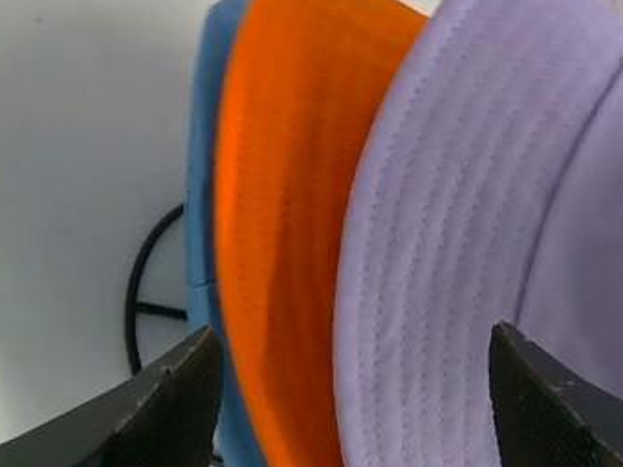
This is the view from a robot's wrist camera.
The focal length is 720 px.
Check whether the distance from the camera to the blue hat located at [202, 176] is below 10 centimeters.
Answer: no
What's the distance from my viewpoint to the orange hat located at [292, 176] in cm? Roughly is fine. Number only.
Answer: 21
Point [334, 423] vs point [63, 321], which is nearer the lens?
Answer: point [334, 423]
distance camera point [327, 196]
Give it in cm. Roughly is fine. Number only.
Answer: 22
What's the camera depth reading for point [255, 281] in cm? Roughly is fine. Number only.
Answer: 20
What's the distance from my viewpoint to point [589, 317] in cm? Roughly is fine. Number only.
Answer: 19
i need the depth for point [579, 8]
Give it in cm. Roughly is fine. Number only.
Answer: 22
Quick one: depth of point [517, 359] in cm? Roughly is fine. Number only.
Answer: 12
